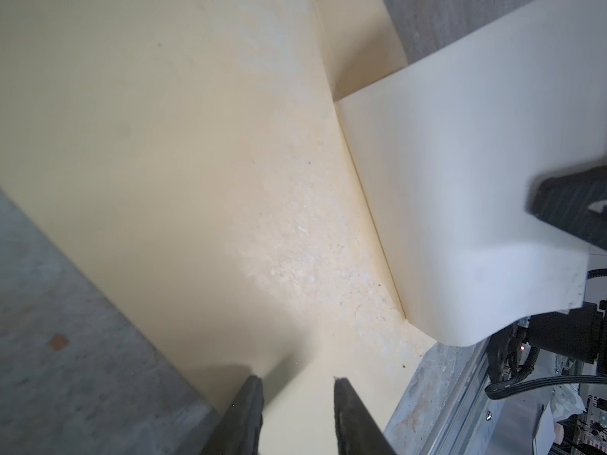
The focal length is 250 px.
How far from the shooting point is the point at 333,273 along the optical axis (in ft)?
0.38

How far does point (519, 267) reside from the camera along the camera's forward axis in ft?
0.40

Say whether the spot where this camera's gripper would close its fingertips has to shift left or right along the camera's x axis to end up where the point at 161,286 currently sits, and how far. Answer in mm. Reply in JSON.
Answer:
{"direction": "left", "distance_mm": 39}

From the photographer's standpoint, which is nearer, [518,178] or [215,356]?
[215,356]

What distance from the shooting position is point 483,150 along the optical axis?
10.1cm

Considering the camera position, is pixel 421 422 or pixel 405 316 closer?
pixel 405 316

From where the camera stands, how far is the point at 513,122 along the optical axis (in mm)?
98

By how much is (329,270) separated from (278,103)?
6.8 centimetres

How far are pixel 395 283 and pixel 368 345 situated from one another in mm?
36

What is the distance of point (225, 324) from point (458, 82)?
4.44 inches

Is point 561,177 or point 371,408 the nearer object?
point 561,177

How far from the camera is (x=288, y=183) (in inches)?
3.87

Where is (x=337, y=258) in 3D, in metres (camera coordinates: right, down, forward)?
(0.016, 0.014, 0.118)

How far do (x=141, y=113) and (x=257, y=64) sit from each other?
0.04 m

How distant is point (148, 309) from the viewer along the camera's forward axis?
0.07 metres

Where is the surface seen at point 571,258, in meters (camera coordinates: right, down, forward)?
(0.122, 0.013, 0.118)

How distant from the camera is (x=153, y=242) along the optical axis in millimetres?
71

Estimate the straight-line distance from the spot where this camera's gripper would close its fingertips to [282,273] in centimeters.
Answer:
4.0

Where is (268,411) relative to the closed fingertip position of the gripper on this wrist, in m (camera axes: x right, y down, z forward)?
(-0.011, 0.013, 0.006)

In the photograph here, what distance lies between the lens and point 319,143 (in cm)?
10.8

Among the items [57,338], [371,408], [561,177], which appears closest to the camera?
[57,338]

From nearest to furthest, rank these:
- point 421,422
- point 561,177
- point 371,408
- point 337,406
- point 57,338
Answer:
point 57,338
point 337,406
point 561,177
point 371,408
point 421,422

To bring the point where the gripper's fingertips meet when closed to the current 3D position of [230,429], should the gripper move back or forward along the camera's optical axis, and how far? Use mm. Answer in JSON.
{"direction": "back", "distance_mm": 29}

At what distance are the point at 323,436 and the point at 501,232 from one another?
12.1cm

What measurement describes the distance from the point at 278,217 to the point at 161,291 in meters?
0.04

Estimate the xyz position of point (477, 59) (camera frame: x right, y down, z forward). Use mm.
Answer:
(59, -53, 91)

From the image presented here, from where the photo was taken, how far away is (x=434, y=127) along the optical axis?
0.10m
